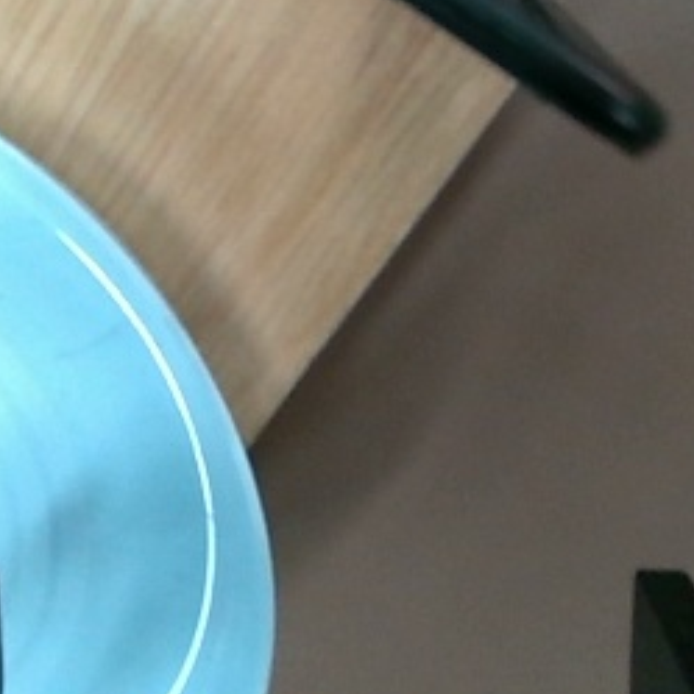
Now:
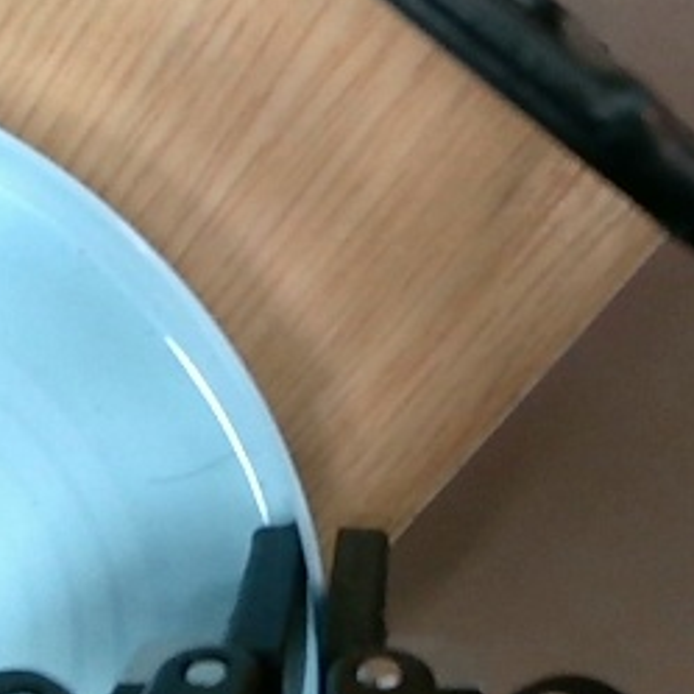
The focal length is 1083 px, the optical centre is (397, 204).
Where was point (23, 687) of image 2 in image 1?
on the gripper
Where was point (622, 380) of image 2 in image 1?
[537, 260]
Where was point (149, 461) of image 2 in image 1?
[61, 328]
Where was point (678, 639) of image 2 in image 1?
[606, 500]
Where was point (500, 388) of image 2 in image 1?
[377, 236]
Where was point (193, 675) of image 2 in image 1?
on the gripper
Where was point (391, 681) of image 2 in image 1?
on the gripper
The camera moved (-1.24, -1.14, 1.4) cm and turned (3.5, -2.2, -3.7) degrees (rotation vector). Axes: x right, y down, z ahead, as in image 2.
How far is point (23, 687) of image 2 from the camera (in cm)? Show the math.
In image 1: it moves with the camera, so can't triangulate
Depth by eye ≈ 11.2 cm
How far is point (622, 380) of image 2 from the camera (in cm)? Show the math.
In image 1: (537, 260)
Lens distortion: small
With the camera's turn undone = (537, 260) rotated by (-3.5, 2.2, 3.7) degrees = (574, 337)
Parallax in x = 574 - 622 = -48 px
Pixels from centre = 574 - 397 = 177 px
Depth = (focal length * move right - pixels from centre * move ahead) / parallax = (1083 * (-1.24) - 177 * 1.4) / (-48) = (-1342.92 - 247.8) / (-48) = -1590.72 / (-48) = 33.1 cm
